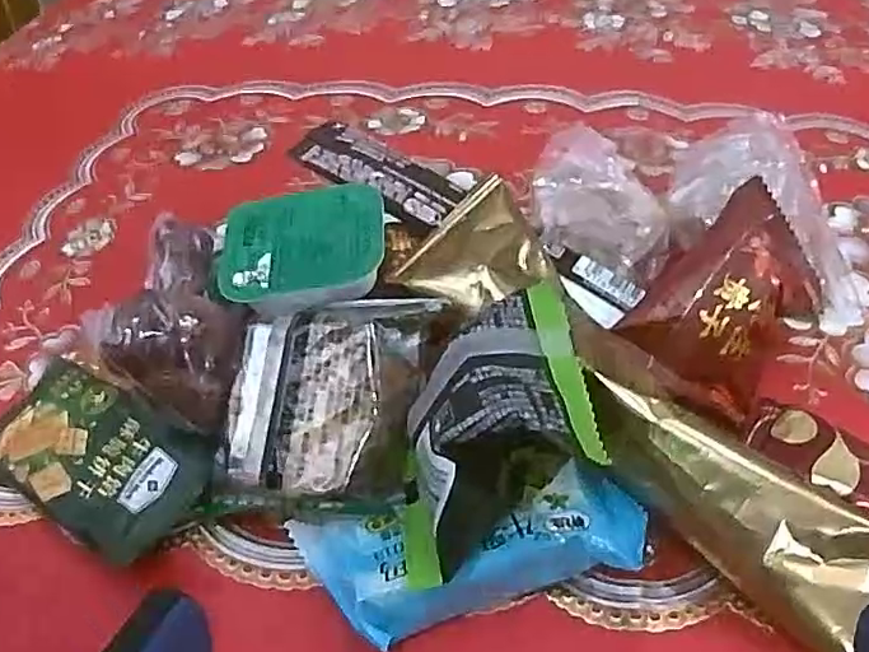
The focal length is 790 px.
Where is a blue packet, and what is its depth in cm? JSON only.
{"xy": [582, 520], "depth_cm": 19.2}
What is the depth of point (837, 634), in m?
0.175
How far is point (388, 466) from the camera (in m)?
0.197
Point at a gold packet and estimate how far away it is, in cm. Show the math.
Position in the image: (482, 256)
Edge pixels: (411, 289), (526, 223)
Size in pixels = sqrt((526 - 411)^2 + (289 - 223)^2) = 133 px
Actual size ≈ 3.9 cm
Depth = focal length * actual size / size in pixels = 790 * 3.9 / 133 = 23.2 cm
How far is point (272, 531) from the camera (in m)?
0.211
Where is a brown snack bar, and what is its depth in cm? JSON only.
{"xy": [864, 474], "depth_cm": 21.0}
